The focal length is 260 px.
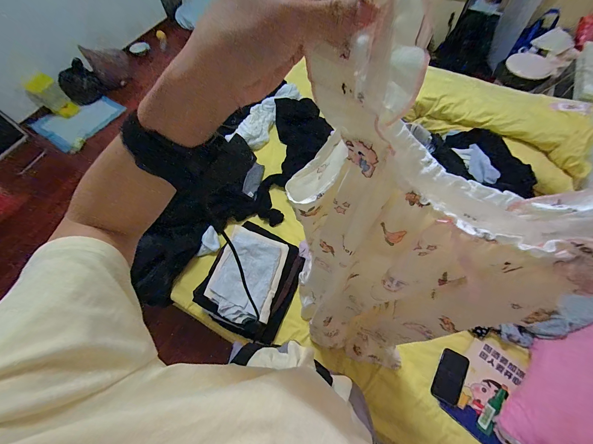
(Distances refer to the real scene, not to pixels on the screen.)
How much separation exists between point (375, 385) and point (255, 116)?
122.1 centimetres

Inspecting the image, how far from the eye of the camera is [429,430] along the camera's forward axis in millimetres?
766

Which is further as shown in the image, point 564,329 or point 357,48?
point 564,329

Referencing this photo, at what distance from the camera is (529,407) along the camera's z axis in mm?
754

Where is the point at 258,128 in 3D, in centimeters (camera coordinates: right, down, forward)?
(-18.6, -46.3, 128.5)

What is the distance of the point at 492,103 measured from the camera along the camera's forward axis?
101.8 cm

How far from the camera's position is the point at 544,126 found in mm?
945

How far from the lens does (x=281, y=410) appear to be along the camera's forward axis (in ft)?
0.683

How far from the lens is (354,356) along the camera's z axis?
0.831m

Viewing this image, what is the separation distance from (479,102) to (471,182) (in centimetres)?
106.1

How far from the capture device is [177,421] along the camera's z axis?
17.1 cm

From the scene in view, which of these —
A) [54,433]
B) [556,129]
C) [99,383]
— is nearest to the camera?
[54,433]

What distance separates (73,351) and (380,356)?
0.829m

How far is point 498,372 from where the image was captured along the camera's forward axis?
0.811 meters

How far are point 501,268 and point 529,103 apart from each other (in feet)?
3.936

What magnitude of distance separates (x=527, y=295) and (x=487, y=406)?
2.643 feet

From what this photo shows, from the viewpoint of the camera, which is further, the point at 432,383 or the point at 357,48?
the point at 432,383

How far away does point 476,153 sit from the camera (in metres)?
0.942

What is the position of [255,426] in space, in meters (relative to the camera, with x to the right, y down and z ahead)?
(-0.031, 0.151, 0.191)

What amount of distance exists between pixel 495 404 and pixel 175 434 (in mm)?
992

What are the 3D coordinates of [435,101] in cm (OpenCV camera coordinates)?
(55.8, -48.6, 104.3)

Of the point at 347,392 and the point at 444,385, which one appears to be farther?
the point at 444,385

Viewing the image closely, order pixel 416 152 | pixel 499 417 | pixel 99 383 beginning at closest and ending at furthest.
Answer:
pixel 99 383
pixel 416 152
pixel 499 417
